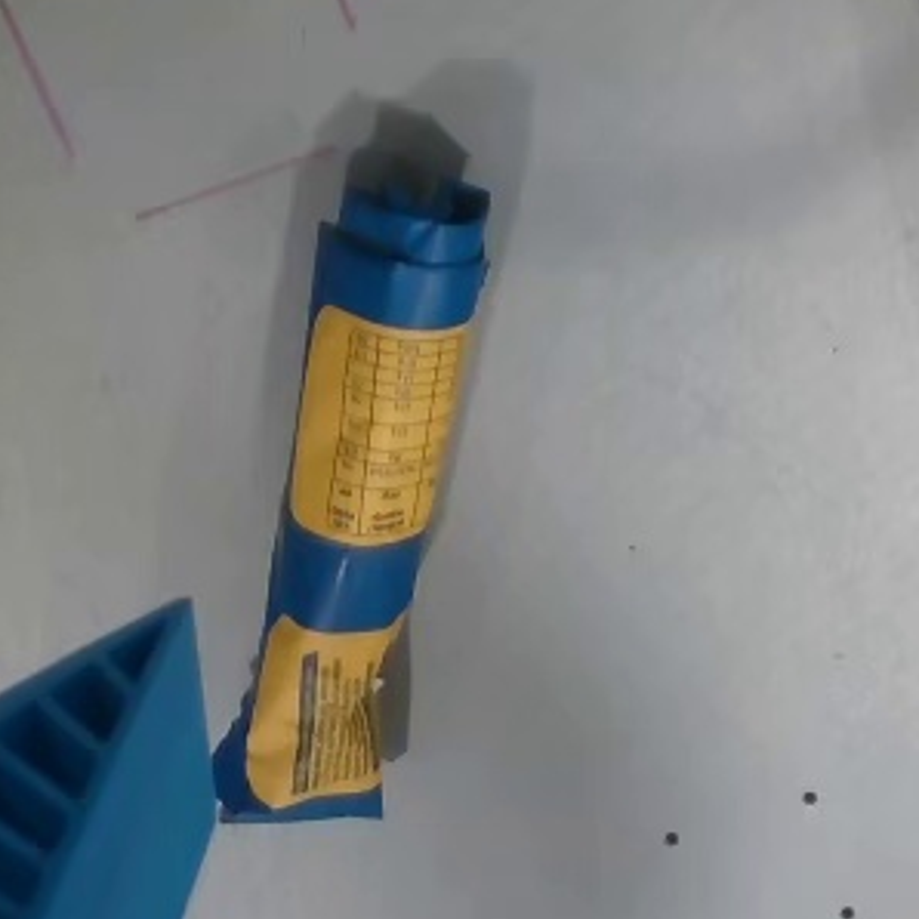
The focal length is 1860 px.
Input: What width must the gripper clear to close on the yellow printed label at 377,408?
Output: Approximately 3.0 centimetres
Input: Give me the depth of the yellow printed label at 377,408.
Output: Approximately 38.2 centimetres
